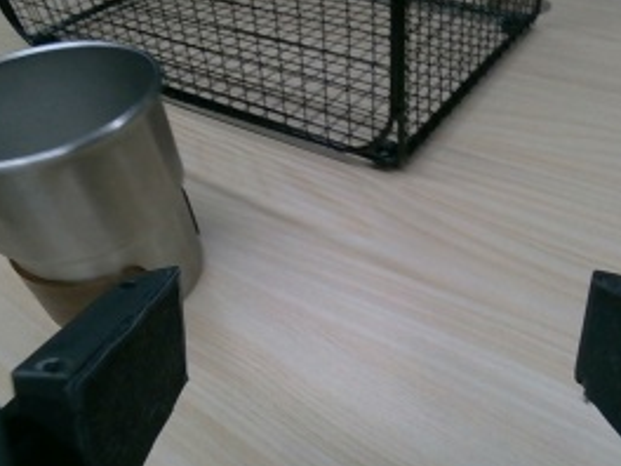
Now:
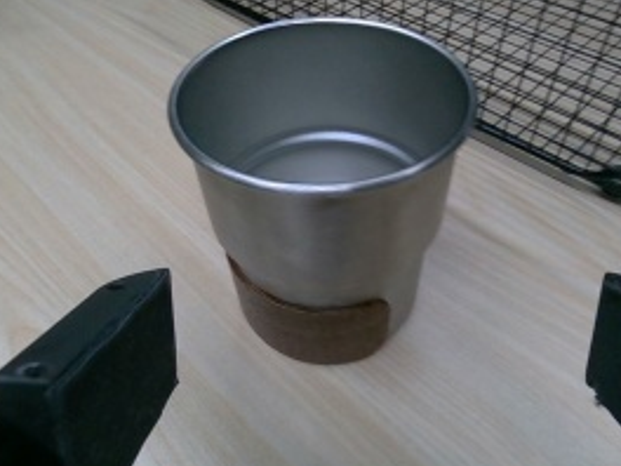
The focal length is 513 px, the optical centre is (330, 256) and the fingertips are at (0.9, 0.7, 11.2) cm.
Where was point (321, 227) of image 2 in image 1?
[57, 196]
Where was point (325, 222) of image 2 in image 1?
[59, 190]
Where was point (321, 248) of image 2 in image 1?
[66, 219]
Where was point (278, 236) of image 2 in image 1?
[29, 218]
